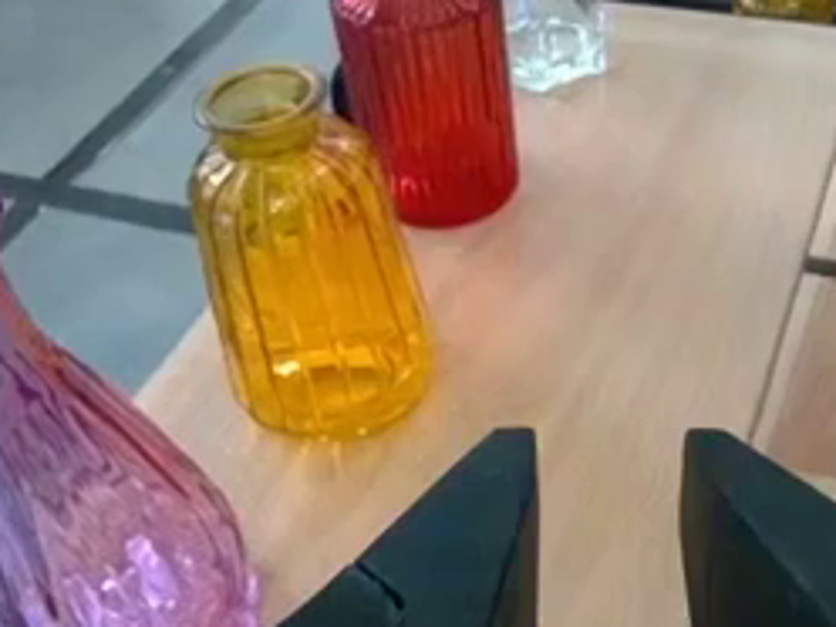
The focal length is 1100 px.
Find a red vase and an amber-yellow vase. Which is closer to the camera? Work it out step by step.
Red vase: pixel (416, 5), depth ≈ 36.1 cm
Amber-yellow vase: pixel (318, 308), depth ≈ 31.2 cm
Depths: 31.2 < 36.1
Answer: amber-yellow vase
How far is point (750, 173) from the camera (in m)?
0.42
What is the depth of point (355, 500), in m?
0.33
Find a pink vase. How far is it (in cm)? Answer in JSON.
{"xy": [99, 551], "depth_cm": 24.5}
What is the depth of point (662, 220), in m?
0.41
